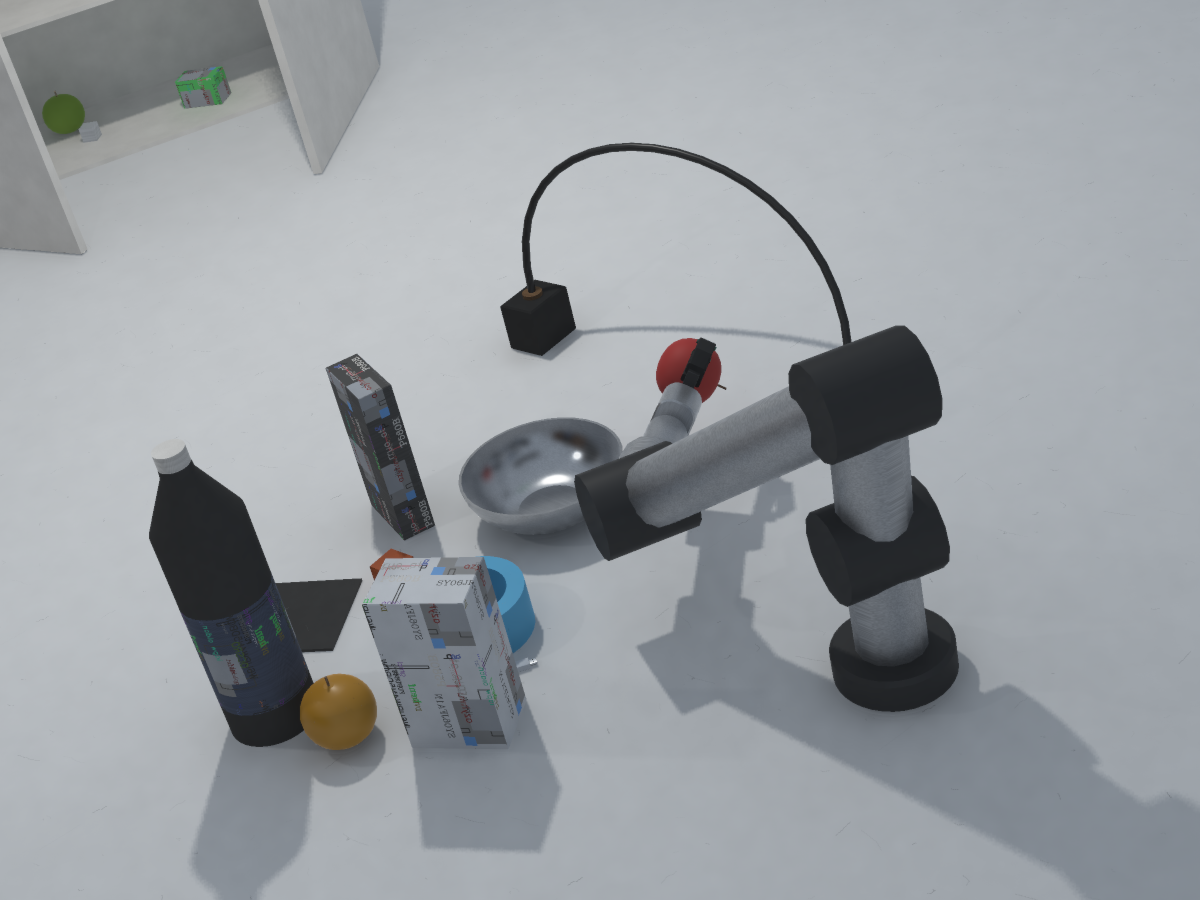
What is the depth value of pixel (542, 87)? A rough figure will do. Don't use digits.
nine feet
Compare the depth of the bowl located at (535, 473) and the box located at (445, 652); which is closer to the camera?
the box
What's the z-distance of pixel (797, 562) from the camera? A rough figure will do. Don't use digits.
six feet
Can you tell me which is farther away, the bottle located at (228, 600) or pixel (552, 426)?
pixel (552, 426)
Is it more than 5.3 feet from the camera to pixel (482, 218)? Answer yes or no.
yes
Ranking pixel (234, 680) and pixel (427, 26) by distance from the camera, which comes out farther?
pixel (427, 26)
What depth does the camera see pixel (825, 551) at? A rough figure will do. Don't use digits.
five feet
